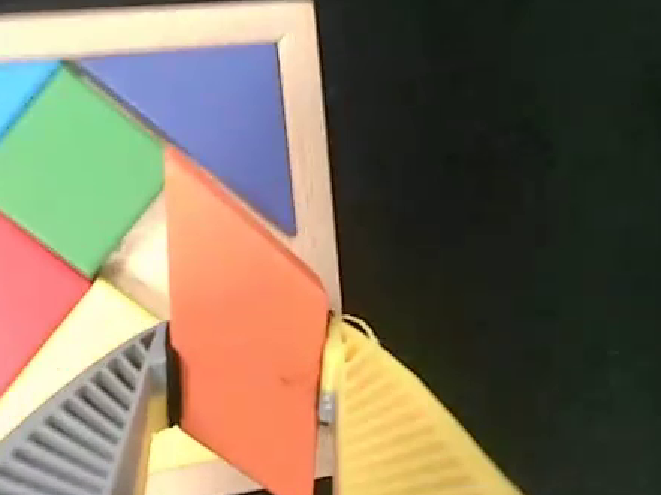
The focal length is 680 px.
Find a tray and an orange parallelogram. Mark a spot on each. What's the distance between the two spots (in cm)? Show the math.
Tray: pixel (71, 29), depth ≈ 16.3 cm
Orange parallelogram: pixel (241, 280), depth ≈ 12.1 cm
Gap across the image ≈ 7.0 cm
Depth gap = 16.3 − 12.1 = 4.2 cm
Straight-line distance = √(gap across the image² + depth gap²) = √(7.0² + 4.2²) = 8.2 cm
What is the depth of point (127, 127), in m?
0.165
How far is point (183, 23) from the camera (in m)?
0.168
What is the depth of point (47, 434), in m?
0.096
